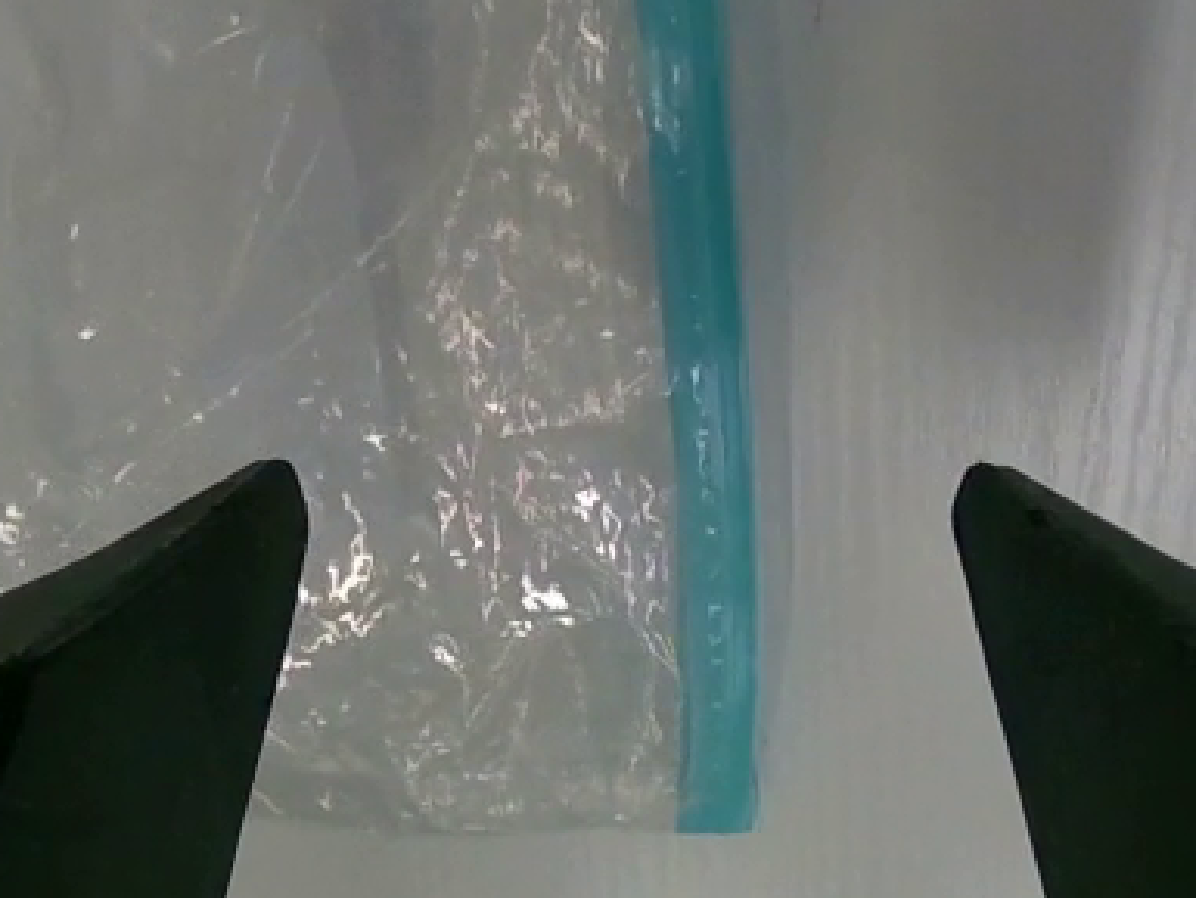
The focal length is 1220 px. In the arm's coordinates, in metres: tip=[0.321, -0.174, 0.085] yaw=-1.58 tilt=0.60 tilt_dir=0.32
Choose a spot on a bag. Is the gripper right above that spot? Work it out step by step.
Bag: pixel (246, 209)
Where the gripper would land: (731, 337)
Offset right in the image ≈ -0.095 m
Offset up in the image ≈ 0.018 m
Image right, in the arm's axes = (cos(yaw), sin(yaw)) = (cos(-1.58), sin(-1.58)) = (-0.009, -1.000)
Image up, in the arm's axes = (-sin(yaw), cos(yaw)) = (1.000, -0.009)
Move = offset right × image right + offset up × image up = -0.095 × (-0.009, -1.000) + 0.018 × (1.000, -0.009) = (0.019, 0.095) m
Target = tip + move = (0.321, -0.174) + (0.019, 0.095) = (0.340, -0.079) m
Distance to move = √(0.019² + 0.095²) = 0.097 m
Lined up (within 0.02 m)? 0.097 ≥ 0.02, so no
